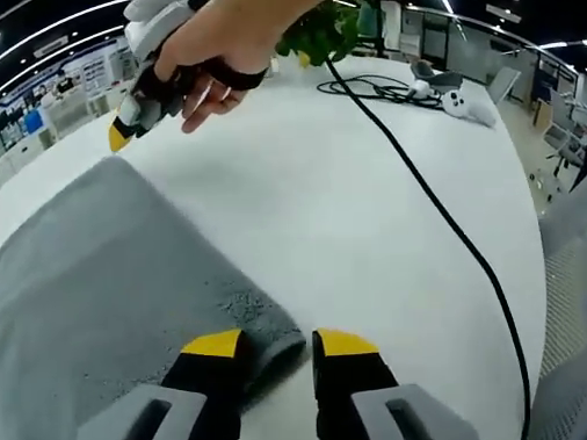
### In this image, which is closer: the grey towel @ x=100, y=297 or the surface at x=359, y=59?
The grey towel @ x=100, y=297

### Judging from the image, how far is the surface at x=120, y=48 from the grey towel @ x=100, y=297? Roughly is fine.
681 cm

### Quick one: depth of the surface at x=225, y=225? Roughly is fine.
19 cm

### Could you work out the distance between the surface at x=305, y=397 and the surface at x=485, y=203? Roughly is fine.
24 cm

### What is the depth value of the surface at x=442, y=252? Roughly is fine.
16 cm

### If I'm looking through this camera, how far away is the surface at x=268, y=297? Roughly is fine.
14 cm

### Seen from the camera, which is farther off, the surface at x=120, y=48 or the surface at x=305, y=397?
The surface at x=120, y=48

